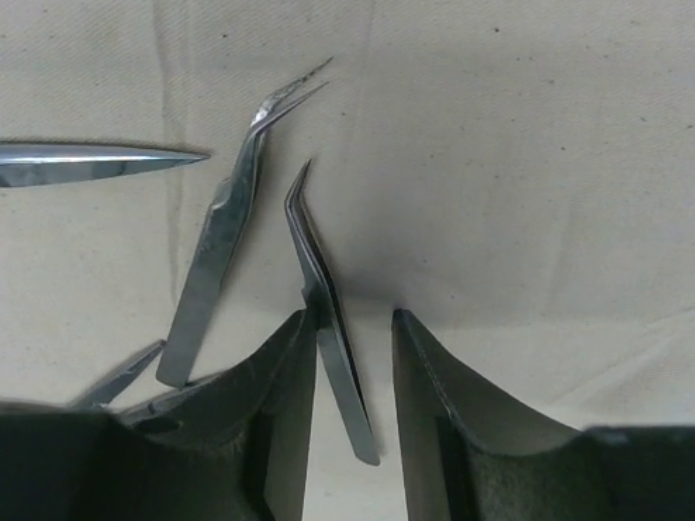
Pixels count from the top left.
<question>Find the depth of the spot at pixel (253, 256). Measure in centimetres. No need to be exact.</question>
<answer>about 14 cm</answer>
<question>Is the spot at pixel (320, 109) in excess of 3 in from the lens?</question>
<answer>yes</answer>
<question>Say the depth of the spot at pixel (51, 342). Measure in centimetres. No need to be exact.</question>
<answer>about 17 cm</answer>
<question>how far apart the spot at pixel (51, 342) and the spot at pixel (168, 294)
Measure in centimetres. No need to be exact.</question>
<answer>about 5 cm</answer>
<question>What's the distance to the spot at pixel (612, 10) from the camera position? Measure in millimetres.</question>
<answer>about 98 mm</answer>
